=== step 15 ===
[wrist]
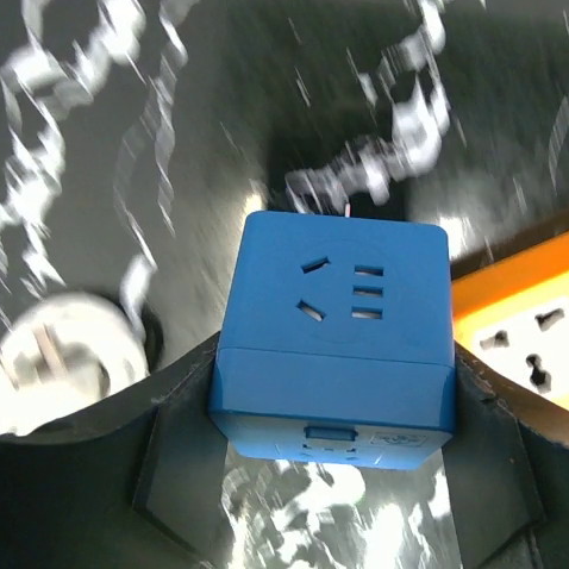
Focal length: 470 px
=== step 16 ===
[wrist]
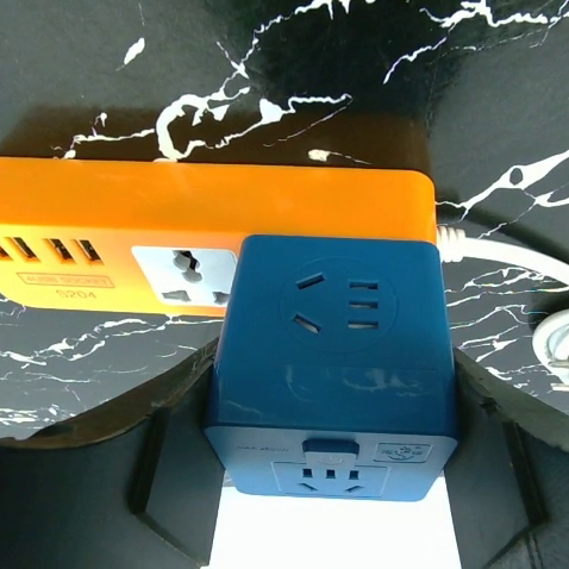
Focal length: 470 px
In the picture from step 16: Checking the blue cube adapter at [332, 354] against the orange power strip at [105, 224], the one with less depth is the blue cube adapter.
